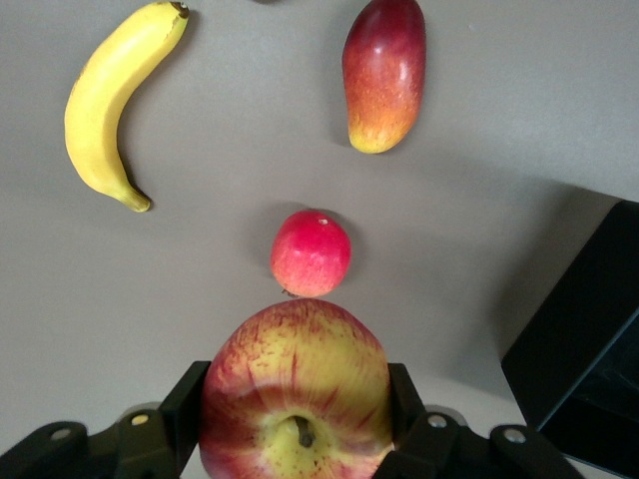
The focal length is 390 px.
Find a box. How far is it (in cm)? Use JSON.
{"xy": [571, 364], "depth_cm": 34.5}
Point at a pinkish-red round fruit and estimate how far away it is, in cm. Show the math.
Position in the image: (312, 244)
Endpoints: (272, 248), (350, 259)
Size in the image = sqrt((350 - 272)^2 + (259 - 248)^2) = 79 px
Actual size ≈ 7.2 cm
Depth = focal length * actual size / size in the image = 390 * 7.2 / 79 = 35.5 cm
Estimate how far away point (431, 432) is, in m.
0.106
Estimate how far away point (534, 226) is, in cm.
39.0
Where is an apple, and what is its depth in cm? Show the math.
Position in the image: (296, 393)
Endpoints: (203, 388), (388, 388)
Size in the image = 388 - 203 = 185 px
Actual size ≈ 6.5 cm
Depth = focal length * actual size / size in the image = 390 * 6.5 / 185 = 13.7 cm
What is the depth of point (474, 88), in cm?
34.7
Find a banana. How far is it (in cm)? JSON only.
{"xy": [132, 52], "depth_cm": 31.4}
